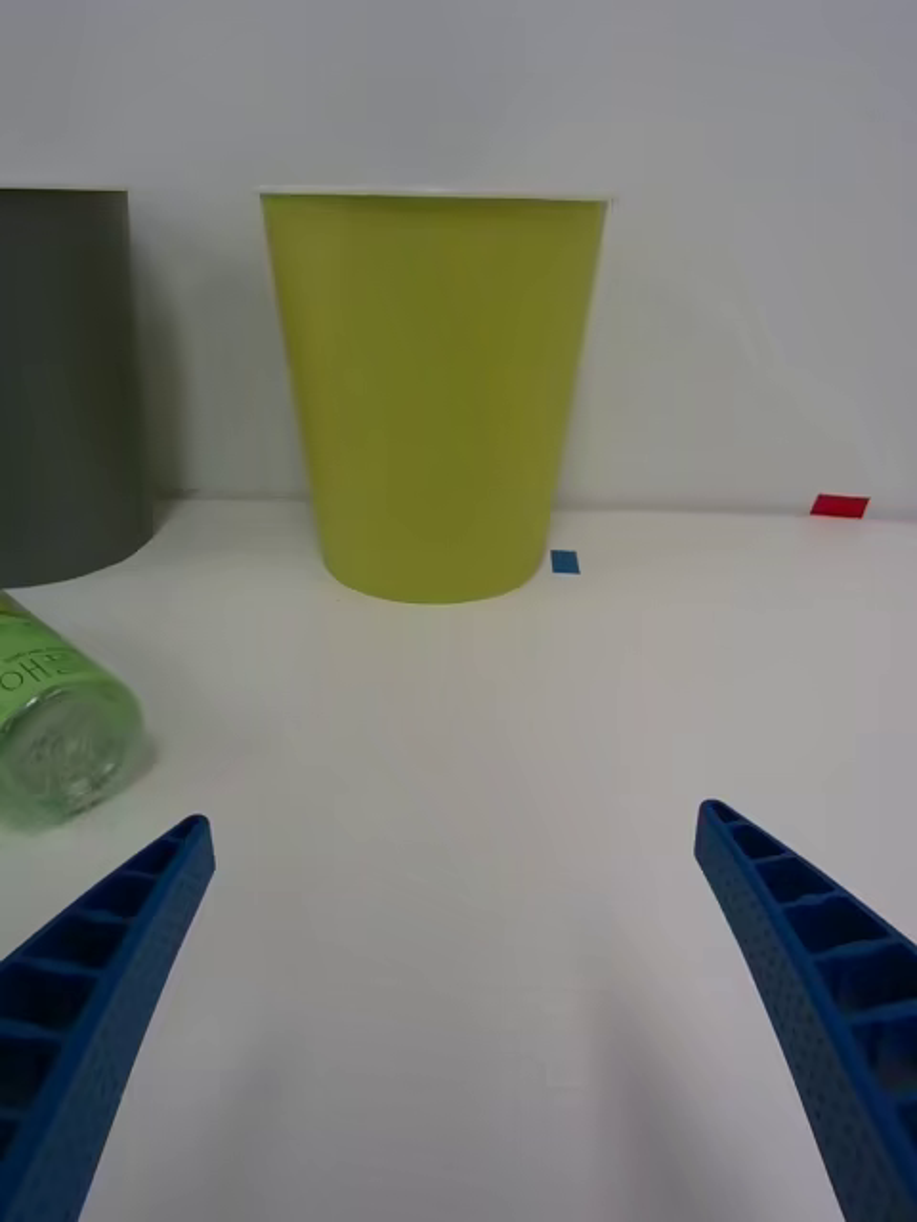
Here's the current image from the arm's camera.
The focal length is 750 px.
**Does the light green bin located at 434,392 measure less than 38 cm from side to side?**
yes

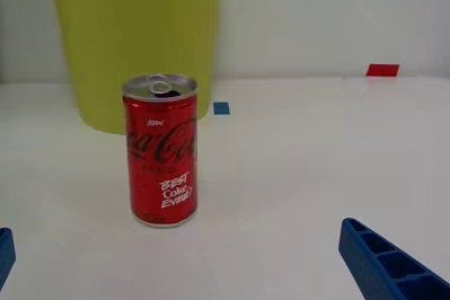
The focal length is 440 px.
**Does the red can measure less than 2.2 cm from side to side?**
no

